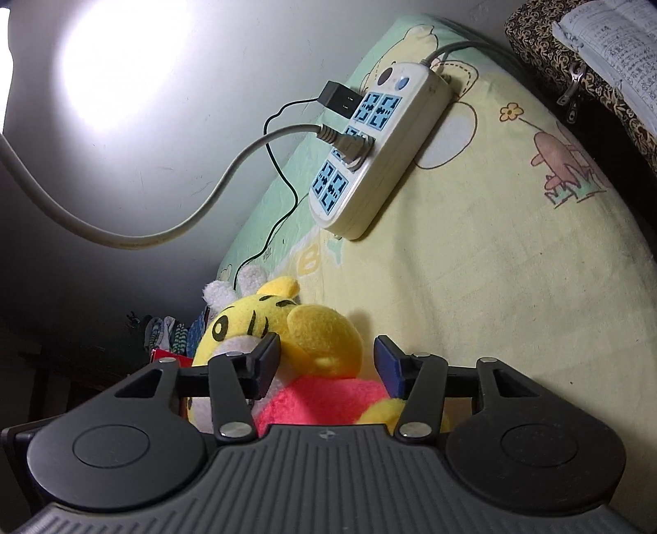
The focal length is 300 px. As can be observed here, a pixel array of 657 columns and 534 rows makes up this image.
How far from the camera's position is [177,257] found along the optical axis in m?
0.832

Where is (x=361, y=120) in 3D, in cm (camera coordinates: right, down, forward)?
(3.0, -13.5, 26.2)

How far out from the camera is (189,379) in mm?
81

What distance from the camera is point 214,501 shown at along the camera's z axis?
37 millimetres

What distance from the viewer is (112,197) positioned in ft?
2.048

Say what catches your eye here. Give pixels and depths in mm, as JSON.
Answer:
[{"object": "cartoon-print sheet", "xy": [492, 267], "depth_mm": 146}, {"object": "tiger", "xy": [320, 336], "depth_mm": 151}]

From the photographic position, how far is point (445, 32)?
0.251 m

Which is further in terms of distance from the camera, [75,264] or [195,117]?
[75,264]

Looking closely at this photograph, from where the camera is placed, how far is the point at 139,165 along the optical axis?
22.06 inches

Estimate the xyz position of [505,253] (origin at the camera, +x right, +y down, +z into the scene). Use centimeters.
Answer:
(9.1, -0.7, 14.0)

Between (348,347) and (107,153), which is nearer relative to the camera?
(348,347)

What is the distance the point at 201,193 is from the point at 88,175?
1.039 ft

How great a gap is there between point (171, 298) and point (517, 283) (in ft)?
3.723

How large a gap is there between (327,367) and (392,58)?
371mm

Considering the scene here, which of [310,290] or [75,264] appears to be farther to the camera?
[75,264]

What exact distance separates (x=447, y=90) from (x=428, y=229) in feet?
0.391

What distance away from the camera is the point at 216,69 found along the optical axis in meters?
0.414

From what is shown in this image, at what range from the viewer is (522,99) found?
0.153m
